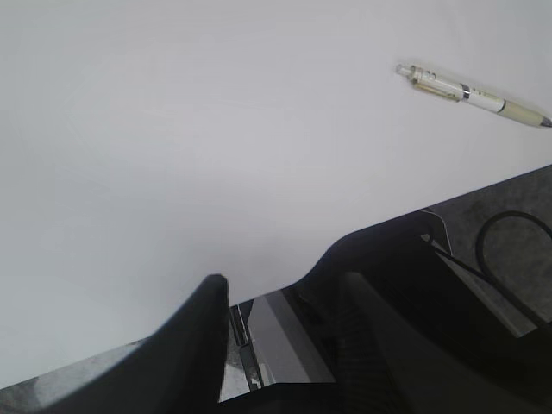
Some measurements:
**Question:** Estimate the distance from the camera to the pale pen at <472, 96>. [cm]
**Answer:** 34.6 cm.

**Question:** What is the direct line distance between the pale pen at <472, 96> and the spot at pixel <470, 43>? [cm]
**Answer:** 4.2 cm.

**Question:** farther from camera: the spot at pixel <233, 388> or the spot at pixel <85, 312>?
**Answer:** The spot at pixel <233, 388>.

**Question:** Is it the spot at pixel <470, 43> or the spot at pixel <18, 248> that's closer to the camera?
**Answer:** The spot at pixel <18, 248>.

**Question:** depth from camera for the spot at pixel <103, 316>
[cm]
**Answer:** 30.9 cm.

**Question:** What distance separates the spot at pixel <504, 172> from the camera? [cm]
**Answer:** 35.9 cm.

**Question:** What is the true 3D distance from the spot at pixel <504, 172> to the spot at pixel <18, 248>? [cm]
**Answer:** 37.9 cm.

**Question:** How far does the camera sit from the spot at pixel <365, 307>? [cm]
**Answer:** 9.7 cm.

